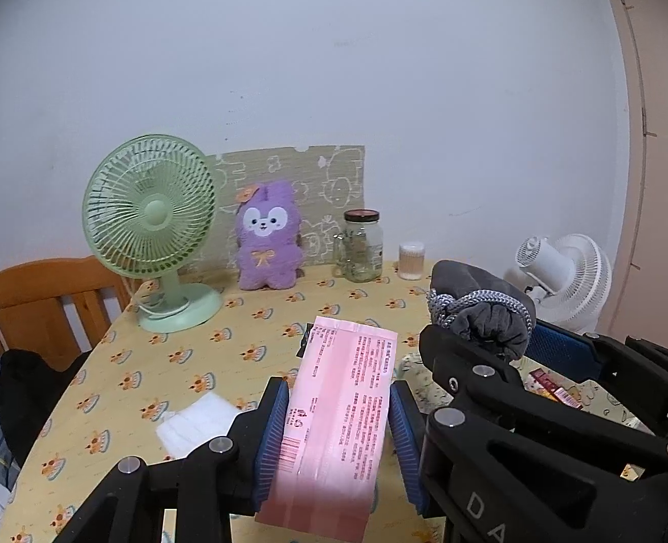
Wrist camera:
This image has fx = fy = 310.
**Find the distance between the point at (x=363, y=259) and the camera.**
63.0 centimeters

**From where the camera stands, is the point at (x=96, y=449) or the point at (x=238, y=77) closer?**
the point at (x=96, y=449)

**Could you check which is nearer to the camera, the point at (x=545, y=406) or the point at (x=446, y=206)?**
the point at (x=545, y=406)

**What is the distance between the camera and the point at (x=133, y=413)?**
29.8 centimeters

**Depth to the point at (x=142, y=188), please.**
36.7 centimeters

